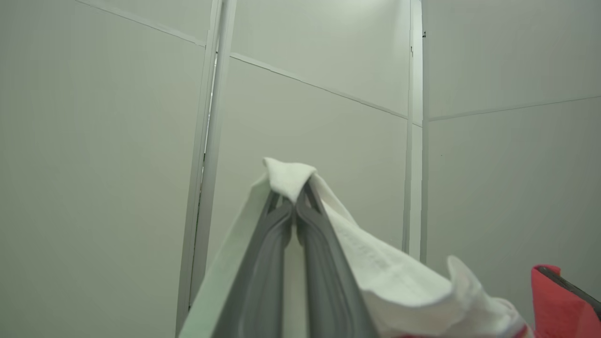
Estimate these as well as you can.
Roughly how far is the point at (541, 75) from the point at (426, 204) in the actual scene? 73.2 cm.
Roughly how far is the point at (526, 90) from the point at (432, 97) in the actual scene? 39.3 cm.
Roughly how far is the point at (146, 209) from the point at (185, 220) in the actual scene? 10.3 cm.
What's the distance from my viewpoint to the point at (432, 97)? 104.0 cm.
